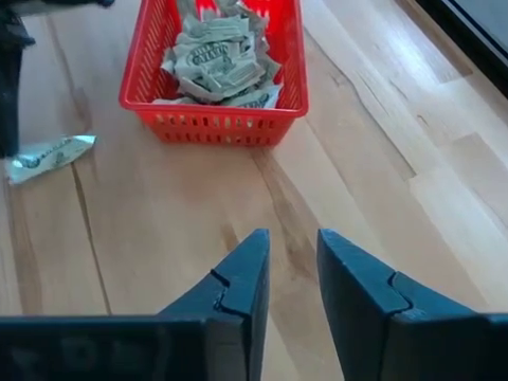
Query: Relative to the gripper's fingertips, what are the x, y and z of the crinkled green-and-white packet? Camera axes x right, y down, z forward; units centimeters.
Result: (-16.4, -4.0, 12.6)
